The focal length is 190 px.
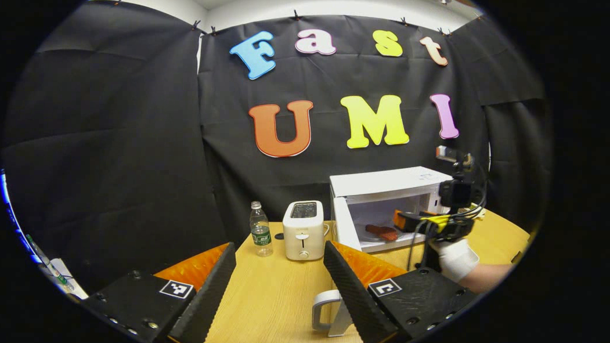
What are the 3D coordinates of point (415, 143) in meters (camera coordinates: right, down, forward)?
(0.593, -0.160, 0.848)

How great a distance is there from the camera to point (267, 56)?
784mm

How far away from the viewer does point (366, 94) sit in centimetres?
82.9

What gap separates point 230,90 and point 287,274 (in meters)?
0.922

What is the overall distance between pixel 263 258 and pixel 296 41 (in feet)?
3.782

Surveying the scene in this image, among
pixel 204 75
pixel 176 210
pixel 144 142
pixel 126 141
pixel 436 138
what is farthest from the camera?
pixel 436 138

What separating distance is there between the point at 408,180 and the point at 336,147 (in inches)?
16.52

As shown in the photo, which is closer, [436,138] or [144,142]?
[144,142]

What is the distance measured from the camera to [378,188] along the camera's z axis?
1.554 feet

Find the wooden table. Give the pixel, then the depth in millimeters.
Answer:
(273, 300), 341 millimeters

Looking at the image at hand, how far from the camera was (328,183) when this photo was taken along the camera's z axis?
86.7cm

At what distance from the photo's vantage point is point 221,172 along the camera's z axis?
0.839 m

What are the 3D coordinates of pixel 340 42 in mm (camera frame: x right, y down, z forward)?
(229, -797, 777)

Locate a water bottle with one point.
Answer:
(260, 229)

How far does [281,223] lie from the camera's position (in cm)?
79.6

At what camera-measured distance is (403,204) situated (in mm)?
602

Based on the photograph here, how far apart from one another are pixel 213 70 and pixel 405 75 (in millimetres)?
1066

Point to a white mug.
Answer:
(328, 313)

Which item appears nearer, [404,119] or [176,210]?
[176,210]

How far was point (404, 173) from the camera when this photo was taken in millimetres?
596
